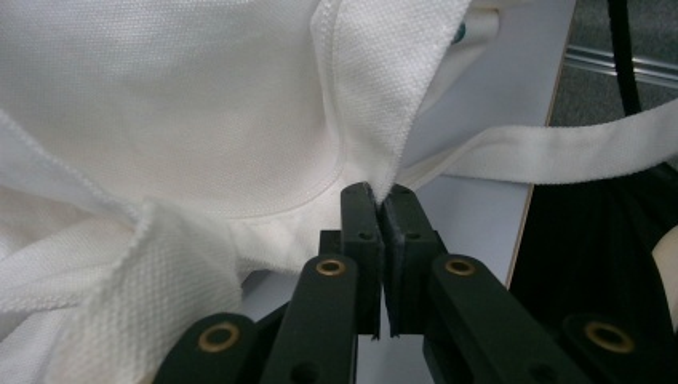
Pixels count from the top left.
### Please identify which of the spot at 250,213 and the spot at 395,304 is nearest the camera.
The spot at 395,304.

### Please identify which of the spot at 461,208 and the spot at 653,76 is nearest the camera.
The spot at 461,208.

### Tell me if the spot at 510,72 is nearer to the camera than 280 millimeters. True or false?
True.

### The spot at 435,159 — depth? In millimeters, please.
Around 154 millimeters.

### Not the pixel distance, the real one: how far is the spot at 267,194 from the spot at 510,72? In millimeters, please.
Around 135 millimeters.

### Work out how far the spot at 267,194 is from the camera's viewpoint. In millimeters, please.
Around 154 millimeters.

